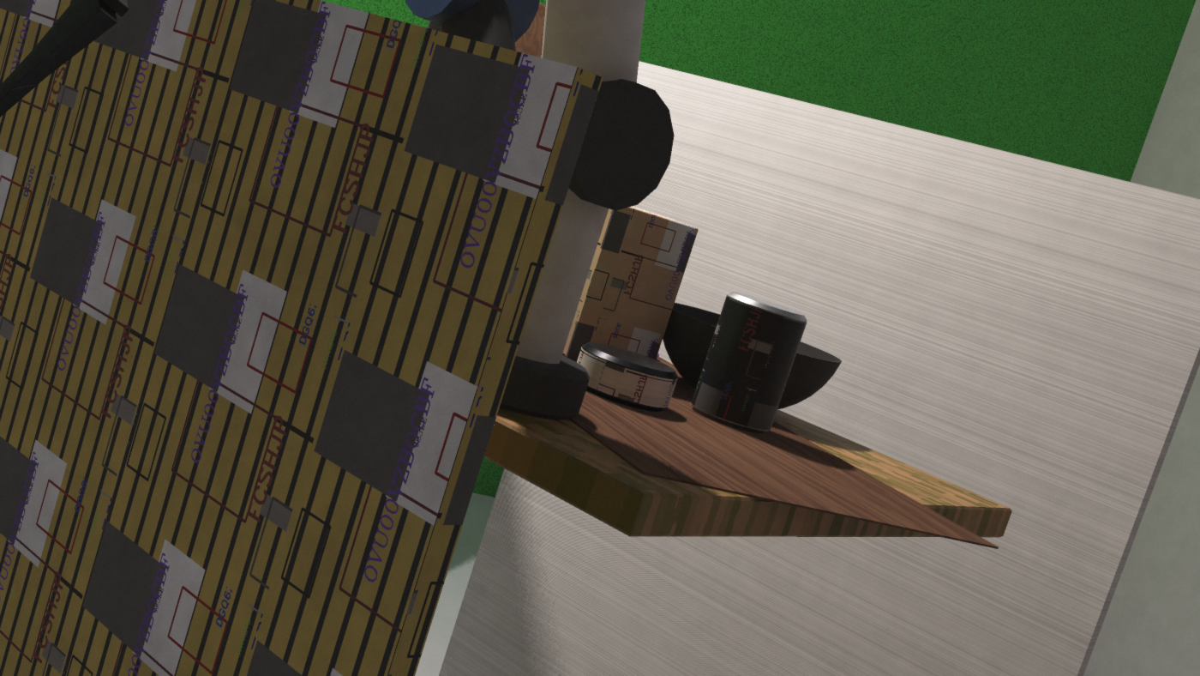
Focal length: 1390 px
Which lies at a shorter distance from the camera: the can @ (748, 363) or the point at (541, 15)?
Should be the can @ (748, 363).
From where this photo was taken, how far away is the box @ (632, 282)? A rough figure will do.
Around 1.3 m.
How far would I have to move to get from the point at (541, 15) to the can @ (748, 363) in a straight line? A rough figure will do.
Somewhere around 1.8 m.
